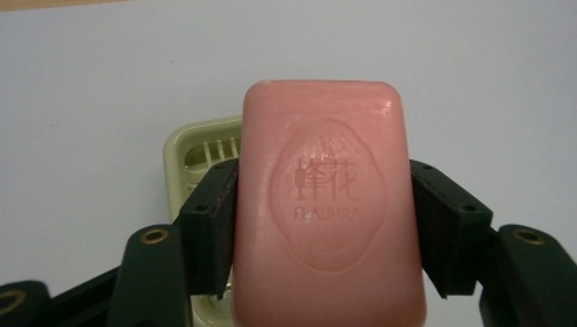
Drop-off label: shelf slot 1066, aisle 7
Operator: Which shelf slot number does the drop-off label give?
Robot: The label gives shelf slot 1066.
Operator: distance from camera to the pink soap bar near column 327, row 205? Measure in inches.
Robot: 3.1
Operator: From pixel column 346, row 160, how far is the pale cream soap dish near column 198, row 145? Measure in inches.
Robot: 5.1
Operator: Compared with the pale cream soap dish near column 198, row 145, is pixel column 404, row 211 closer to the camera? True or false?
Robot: true
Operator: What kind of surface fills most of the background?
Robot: It is a plain, pale white or light grey surface.
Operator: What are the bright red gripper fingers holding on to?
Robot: The fingers are black, holding a soap bar.
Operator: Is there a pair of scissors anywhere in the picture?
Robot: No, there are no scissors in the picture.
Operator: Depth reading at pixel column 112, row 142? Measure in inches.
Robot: 8.1
